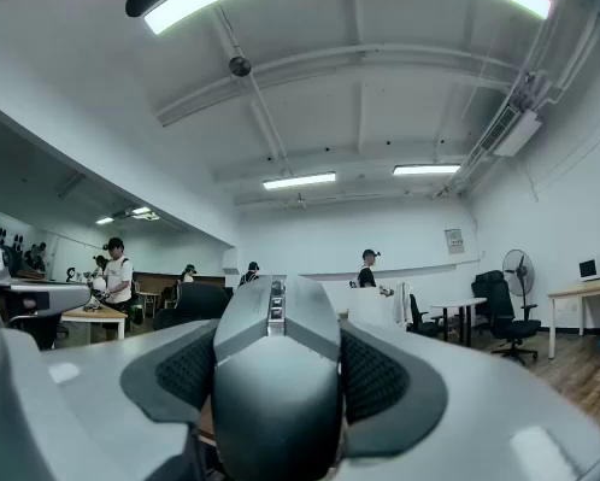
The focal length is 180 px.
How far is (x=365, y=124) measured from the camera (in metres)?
2.618

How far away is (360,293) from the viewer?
711 millimetres

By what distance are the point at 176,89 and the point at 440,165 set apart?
4.196 meters

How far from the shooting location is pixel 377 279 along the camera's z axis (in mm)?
3933

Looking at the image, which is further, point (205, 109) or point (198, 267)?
point (198, 267)

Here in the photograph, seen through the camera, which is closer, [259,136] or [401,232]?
[259,136]

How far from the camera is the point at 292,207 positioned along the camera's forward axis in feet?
15.065

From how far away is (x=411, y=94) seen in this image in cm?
202.2

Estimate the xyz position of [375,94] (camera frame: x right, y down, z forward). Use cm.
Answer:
(113.2, -204.5, 209.7)

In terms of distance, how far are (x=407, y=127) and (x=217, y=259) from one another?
16.568ft

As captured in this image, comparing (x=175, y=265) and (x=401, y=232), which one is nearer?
(x=401, y=232)

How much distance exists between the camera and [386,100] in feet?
7.124

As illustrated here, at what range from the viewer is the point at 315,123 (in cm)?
259.4

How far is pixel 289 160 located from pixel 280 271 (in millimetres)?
2509

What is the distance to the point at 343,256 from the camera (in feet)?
13.584

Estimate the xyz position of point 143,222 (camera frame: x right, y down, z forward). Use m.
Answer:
(-5.347, -0.577, 4.934)

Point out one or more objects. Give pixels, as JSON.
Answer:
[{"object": "grey mouse", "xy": [276, 387]}]

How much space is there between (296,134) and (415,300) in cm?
325.2
